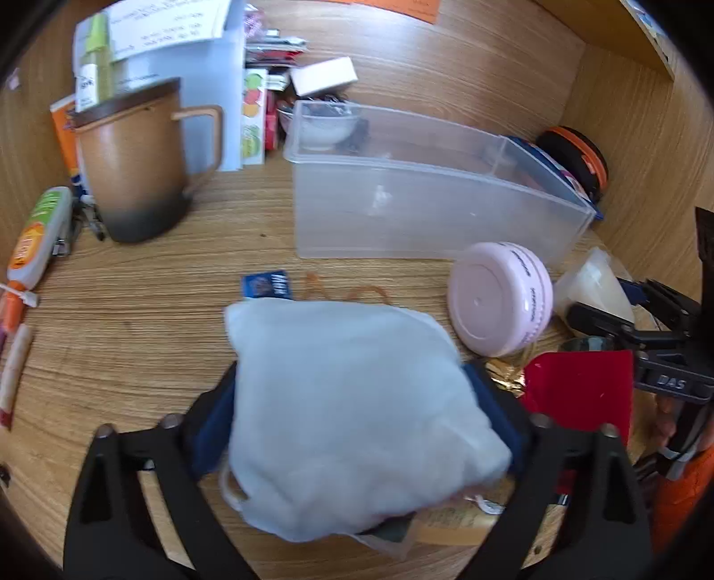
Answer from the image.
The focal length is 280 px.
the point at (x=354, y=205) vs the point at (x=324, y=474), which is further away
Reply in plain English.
Of the pair the point at (x=354, y=205) and the point at (x=324, y=474), the one farther out is the point at (x=354, y=205).

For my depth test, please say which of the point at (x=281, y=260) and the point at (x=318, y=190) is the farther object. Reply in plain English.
In this photo, of the point at (x=281, y=260) and the point at (x=318, y=190), the more distant one is the point at (x=281, y=260).

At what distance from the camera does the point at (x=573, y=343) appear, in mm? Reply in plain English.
The camera sees the point at (x=573, y=343) at a depth of 124 mm.

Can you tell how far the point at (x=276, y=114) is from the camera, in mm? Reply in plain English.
Seen from the camera, the point at (x=276, y=114) lies at a depth of 249 mm.

